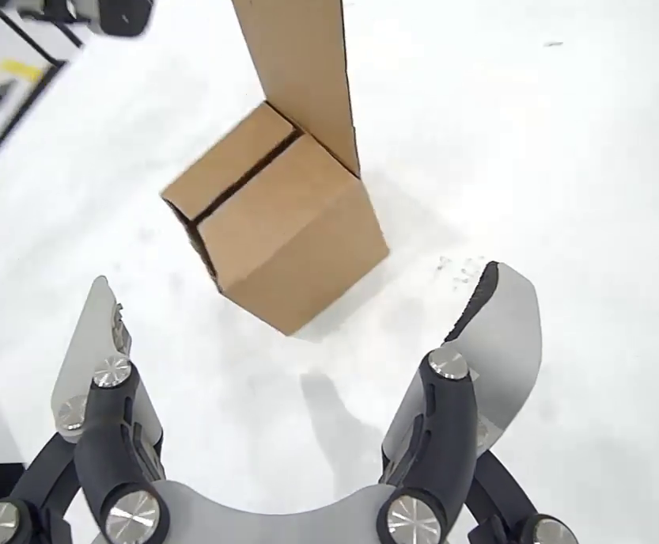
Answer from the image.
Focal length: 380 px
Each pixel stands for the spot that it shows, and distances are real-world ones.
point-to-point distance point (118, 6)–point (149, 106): 16.8 cm
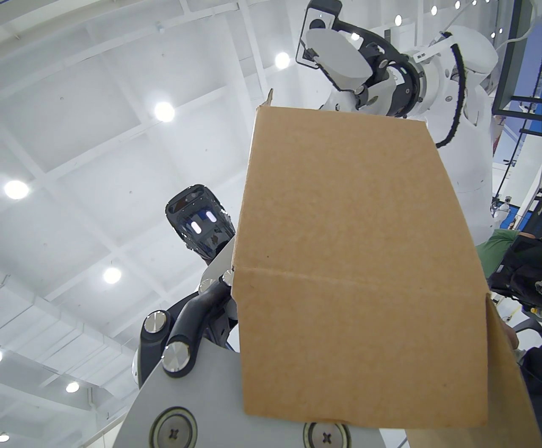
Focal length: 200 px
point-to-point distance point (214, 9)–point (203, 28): 34.0 cm
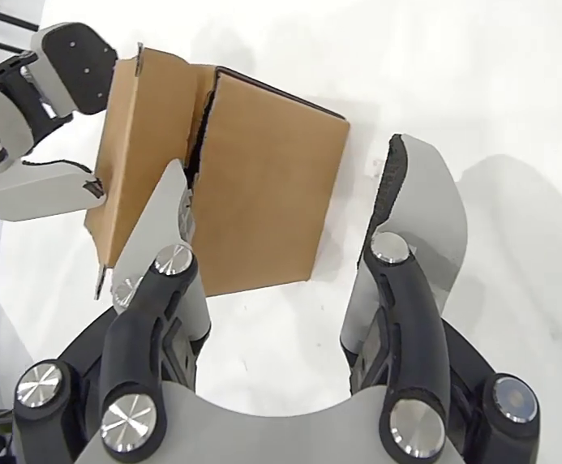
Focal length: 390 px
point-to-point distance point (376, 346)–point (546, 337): 9.0 cm
